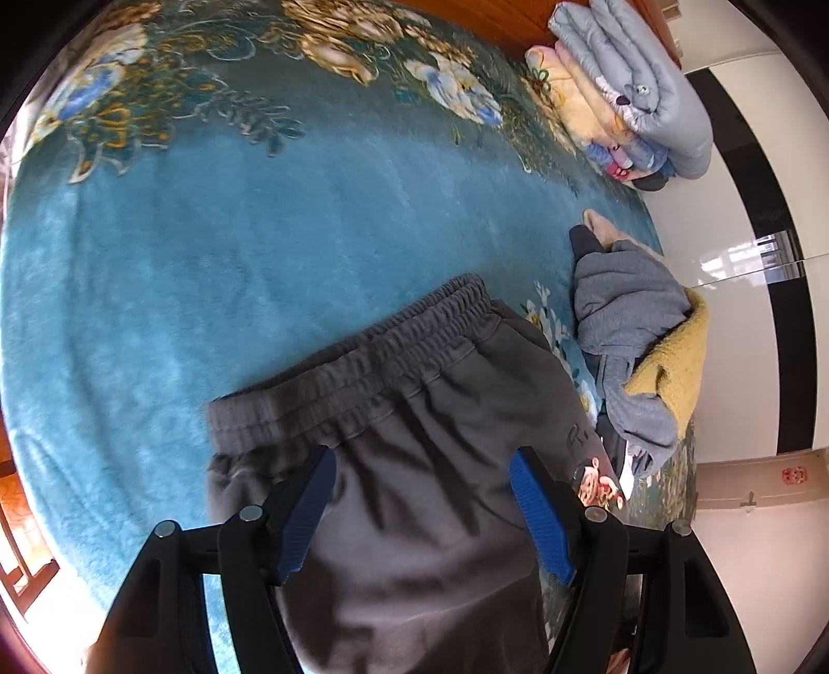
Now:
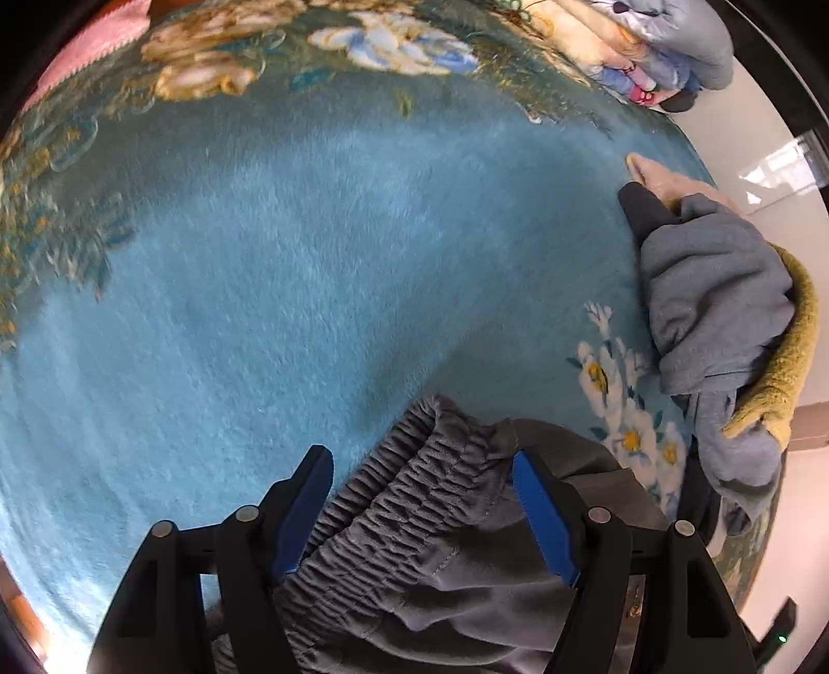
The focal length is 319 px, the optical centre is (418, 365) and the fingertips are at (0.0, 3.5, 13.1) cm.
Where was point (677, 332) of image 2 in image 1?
[592, 308]
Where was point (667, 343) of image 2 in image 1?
[584, 315]
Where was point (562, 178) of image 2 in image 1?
[536, 209]
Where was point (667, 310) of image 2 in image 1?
[587, 297]
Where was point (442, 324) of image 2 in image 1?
[461, 256]
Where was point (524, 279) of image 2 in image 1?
[503, 253]
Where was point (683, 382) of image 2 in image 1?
[593, 338]
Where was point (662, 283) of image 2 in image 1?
[587, 282]
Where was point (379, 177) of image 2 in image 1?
[440, 173]
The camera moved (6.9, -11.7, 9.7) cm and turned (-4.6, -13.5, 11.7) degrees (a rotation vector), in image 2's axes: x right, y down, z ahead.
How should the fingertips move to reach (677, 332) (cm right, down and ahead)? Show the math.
Same point in image 1: (592, 308)
Lens distortion: too large to triangulate
Depth by eye ≈ 18.6 cm
Right of the camera ≈ 20.1 cm
Down from the camera ≈ -2.6 cm
From the fingertips = (right, down, depth) − fingertips = (20.1, -2.6, 18.6) − (0.0, 3.5, 13.1) = (20.1, -6.1, 5.5) cm
If I closed now, would that point be between the fingertips? no
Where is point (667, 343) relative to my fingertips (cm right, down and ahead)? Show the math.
Same point in image 1: (584, 315)
Lens distortion: too large to triangulate
Depth by eye ≈ 19.5 cm
Right of the camera ≈ 19.7 cm
Down from the camera ≈ -1.7 cm
From the fingertips = (right, down, depth) − fingertips = (19.7, -1.7, 19.5) − (0.0, 3.5, 13.1) = (19.7, -5.2, 6.4) cm
If I closed now, would that point be between the fingertips? no
